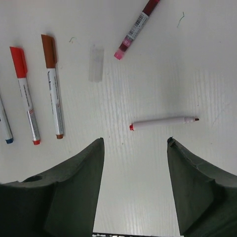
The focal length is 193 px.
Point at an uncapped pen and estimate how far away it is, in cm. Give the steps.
Pixel: (163, 121)
Edge pixels: (129, 127), (196, 118)
Span in the image = √((196 − 129)² + (127 − 118)²) = 68 px
True span ≈ 8.6 cm
Distance from the camera = focal length × true span ÷ span in the image = 193 × 8.6 ÷ 68 = 24.4 cm
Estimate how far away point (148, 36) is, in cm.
22.5
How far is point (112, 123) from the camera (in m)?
0.26
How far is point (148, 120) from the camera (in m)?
0.25
